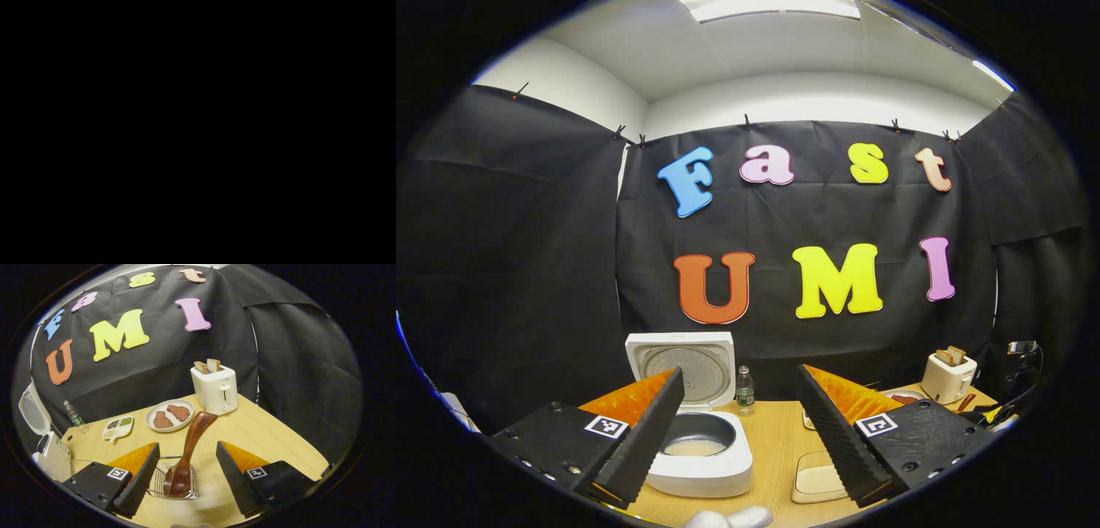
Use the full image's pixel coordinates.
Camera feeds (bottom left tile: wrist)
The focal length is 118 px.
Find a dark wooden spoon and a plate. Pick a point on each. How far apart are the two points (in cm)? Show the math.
Dark wooden spoon: at (191, 440), depth ≈ 15.3 cm
Plate: at (185, 405), depth ≈ 50.2 cm
Difference across the image ≈ 3.3 cm
Depth difference = 50.2 - 15.3 = 34.9 cm
Straight-line distance = √(difference across the image² + depth difference²) = √(3.3² + 34.9²) = 35.1 cm
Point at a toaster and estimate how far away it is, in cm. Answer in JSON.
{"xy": [215, 389], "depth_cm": 34.5}
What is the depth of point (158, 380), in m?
0.657
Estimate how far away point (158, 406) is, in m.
0.531
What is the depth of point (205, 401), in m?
0.401
